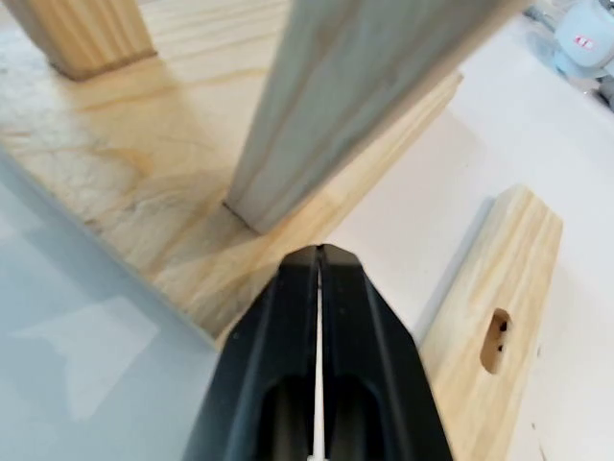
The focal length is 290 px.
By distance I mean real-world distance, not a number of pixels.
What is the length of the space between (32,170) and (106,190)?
0.079ft

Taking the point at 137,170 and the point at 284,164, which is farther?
the point at 137,170

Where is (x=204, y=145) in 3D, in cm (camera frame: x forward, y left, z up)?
(11.7, 4.3, 4.0)

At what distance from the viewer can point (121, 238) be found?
3.69 inches

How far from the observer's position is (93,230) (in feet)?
0.305

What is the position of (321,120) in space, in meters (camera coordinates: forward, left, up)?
(0.061, -0.002, 0.026)

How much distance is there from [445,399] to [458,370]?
13 millimetres

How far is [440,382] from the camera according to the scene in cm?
11.0

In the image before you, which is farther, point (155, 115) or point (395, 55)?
point (155, 115)

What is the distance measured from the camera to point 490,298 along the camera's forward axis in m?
0.136

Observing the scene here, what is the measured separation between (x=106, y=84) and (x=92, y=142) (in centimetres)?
3.1

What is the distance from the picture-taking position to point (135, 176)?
0.103 meters

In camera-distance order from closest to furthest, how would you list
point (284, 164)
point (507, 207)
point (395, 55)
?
1. point (395, 55)
2. point (284, 164)
3. point (507, 207)

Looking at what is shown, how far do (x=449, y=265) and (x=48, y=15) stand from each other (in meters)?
0.195

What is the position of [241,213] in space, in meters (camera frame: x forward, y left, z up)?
(0.104, 0.025, 0.011)

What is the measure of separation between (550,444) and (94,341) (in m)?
0.189

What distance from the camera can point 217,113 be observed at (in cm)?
12.7

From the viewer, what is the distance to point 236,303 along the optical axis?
0.311 feet

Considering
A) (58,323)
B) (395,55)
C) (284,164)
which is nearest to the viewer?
(395,55)

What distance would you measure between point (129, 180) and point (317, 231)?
0.069 meters

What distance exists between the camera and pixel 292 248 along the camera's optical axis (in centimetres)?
10.9

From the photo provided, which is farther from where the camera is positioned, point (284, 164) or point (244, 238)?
point (244, 238)

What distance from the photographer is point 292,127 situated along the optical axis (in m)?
0.064
